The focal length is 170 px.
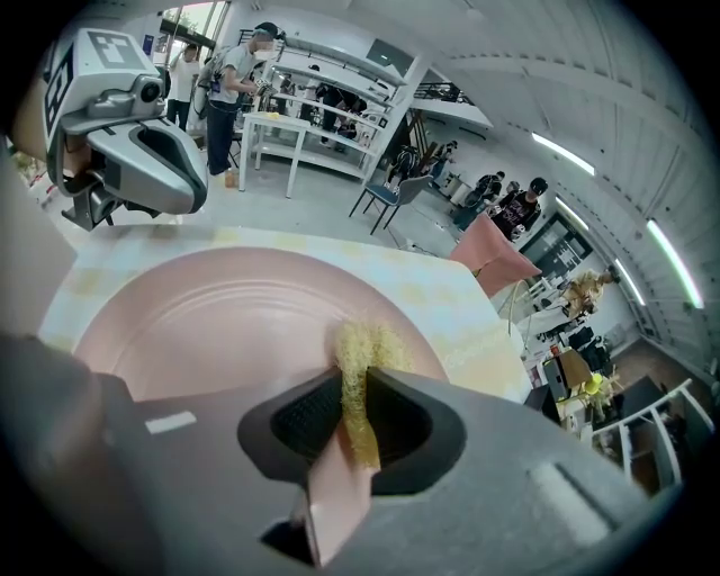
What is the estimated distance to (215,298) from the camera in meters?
0.101

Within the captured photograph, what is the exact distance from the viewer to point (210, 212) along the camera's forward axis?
115.9 cm

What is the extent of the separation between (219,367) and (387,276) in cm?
18.9

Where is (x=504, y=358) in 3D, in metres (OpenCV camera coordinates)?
(0.235, 0.120, 0.206)

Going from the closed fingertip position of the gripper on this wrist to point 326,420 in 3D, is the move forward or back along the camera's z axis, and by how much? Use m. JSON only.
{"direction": "back", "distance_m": 0.025}

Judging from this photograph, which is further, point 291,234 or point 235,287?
point 291,234

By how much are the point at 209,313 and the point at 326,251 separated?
133 millimetres

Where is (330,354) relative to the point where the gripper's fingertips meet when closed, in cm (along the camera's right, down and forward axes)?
(-1.2, 0.0, 1.1)

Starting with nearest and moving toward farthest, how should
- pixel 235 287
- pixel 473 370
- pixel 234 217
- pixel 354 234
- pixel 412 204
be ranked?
pixel 235 287
pixel 473 370
pixel 234 217
pixel 354 234
pixel 412 204

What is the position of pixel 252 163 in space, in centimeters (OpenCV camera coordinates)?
(-146.3, -168.0, 187.1)

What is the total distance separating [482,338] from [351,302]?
0.217 meters

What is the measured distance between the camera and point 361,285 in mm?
132

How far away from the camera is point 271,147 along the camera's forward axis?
6.637ft

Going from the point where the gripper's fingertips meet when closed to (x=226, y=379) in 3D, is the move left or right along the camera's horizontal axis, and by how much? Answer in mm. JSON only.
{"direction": "left", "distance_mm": 75}

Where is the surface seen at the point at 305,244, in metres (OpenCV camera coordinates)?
(-0.059, -0.044, 0.187)

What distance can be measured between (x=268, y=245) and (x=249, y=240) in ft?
0.072

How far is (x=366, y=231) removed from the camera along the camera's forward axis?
184.9 centimetres

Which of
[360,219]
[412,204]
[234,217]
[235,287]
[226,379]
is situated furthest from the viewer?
[412,204]

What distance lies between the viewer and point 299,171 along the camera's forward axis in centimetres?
220.2

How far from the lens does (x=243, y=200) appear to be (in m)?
1.394

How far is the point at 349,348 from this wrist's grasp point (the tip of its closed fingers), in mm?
10

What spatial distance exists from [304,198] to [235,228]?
6.328ft

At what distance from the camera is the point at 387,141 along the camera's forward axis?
7.662 ft

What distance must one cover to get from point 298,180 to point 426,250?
6.460 ft

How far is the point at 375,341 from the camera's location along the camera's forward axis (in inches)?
4.45

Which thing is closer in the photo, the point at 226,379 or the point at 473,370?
the point at 226,379

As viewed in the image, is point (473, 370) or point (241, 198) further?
point (241, 198)
